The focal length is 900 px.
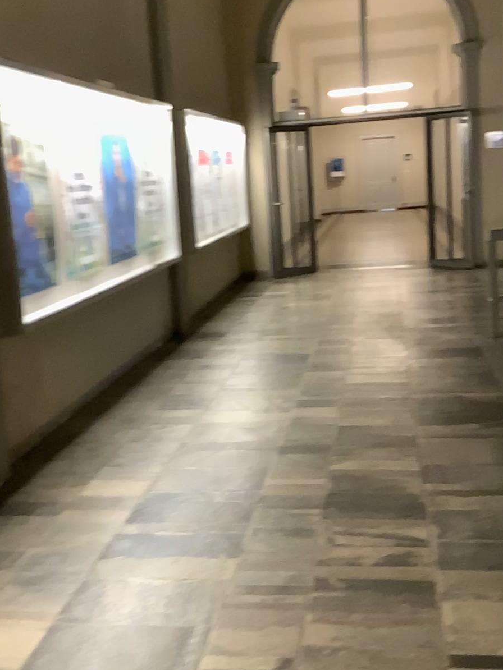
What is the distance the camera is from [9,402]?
4.67 meters

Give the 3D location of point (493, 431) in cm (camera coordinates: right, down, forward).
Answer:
(130, 52, 491)

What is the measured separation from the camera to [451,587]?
327cm

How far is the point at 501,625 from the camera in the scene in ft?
9.82

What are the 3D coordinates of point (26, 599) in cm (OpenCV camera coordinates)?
(-85, 99, 338)

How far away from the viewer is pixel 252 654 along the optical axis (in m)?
2.90

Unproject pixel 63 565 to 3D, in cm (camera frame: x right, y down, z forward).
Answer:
(-76, 94, 366)

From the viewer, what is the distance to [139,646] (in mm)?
2997

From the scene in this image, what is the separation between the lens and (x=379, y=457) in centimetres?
471

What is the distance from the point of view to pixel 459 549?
357cm

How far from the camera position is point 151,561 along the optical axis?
3647mm

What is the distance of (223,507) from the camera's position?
4.18 meters
